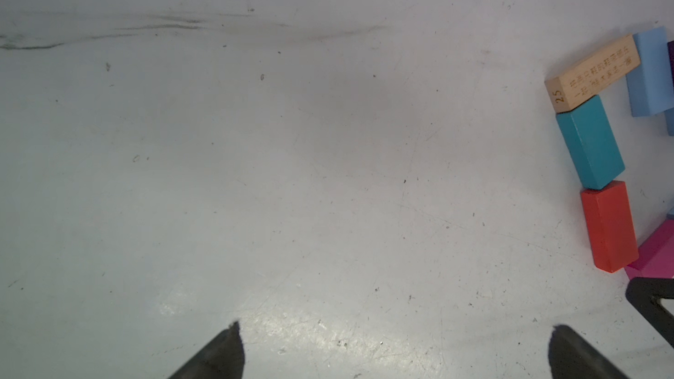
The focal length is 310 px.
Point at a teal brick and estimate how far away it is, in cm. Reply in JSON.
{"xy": [585, 128], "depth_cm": 22.0}
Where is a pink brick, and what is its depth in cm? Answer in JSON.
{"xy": [668, 248], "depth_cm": 24.6}
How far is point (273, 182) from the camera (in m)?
0.178
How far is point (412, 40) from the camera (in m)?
0.196
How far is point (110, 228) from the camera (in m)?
0.157
